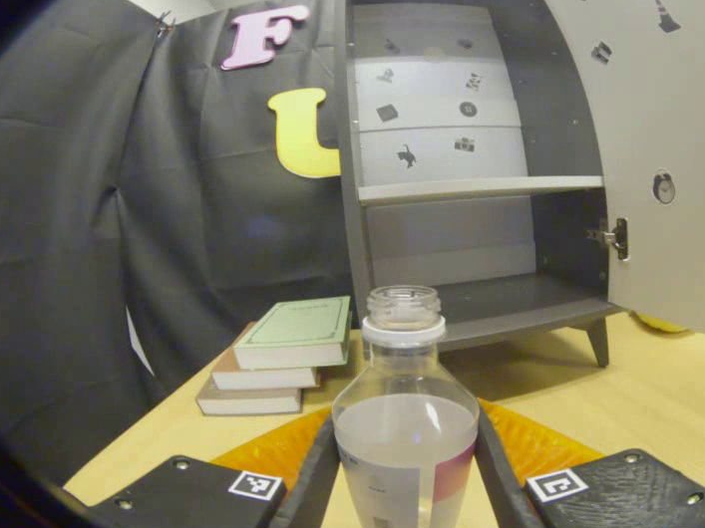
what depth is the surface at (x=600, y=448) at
23.1 centimeters
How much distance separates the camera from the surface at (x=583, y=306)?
37.7 centimeters
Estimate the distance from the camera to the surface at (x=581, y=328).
39.7 centimeters
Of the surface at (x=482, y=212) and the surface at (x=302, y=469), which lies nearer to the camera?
the surface at (x=302, y=469)
